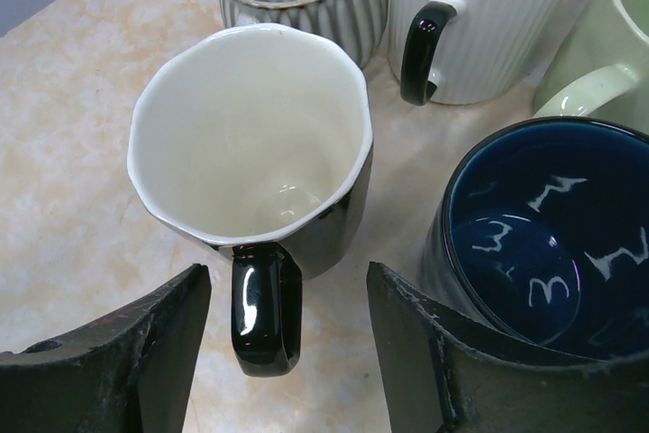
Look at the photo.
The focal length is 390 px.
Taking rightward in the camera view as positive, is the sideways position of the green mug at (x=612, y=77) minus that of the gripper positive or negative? Positive
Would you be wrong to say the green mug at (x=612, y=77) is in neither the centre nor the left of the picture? No
